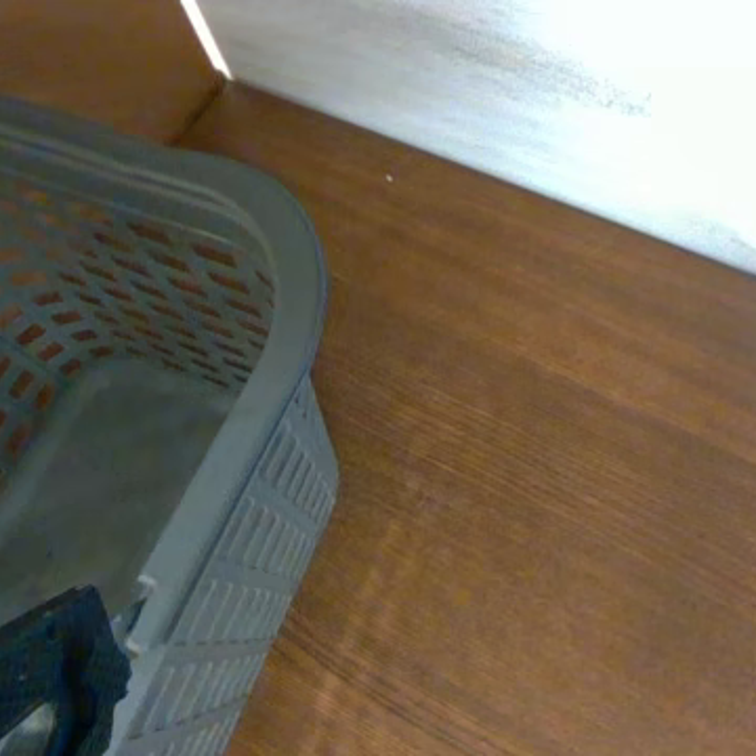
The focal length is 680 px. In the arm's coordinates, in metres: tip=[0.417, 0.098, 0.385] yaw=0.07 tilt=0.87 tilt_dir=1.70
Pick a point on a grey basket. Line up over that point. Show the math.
Grey basket: at (51, 276)
Spot straight below the gripper: (485, 663)
Offset right in the picture: about -0.272 m
Offset up in the picture: about 0.222 m
Picture right, in the arm's axes = (cos(yaw), sin(yaw)) = (cos(0.07), sin(0.07)) = (0.998, 0.070)
Picture up, in the arm's axes = (-sin(yaw), cos(yaw)) = (-0.070, 0.998)
Move = offset right * picture right + offset up * picture up = -0.272 * (0.998, 0.070) + 0.222 * (-0.070, 0.998) = (-0.287, 0.203) m
Target = tip + move = (0.417, 0.098) + (-0.287, 0.203) = (0.130, 0.301) m
Length of the move = sqrt((-0.287)^2 + 0.203^2) = 0.352 m
Lined up to begin with (within 0.02 m)? 0.352 >= 0.02, so no
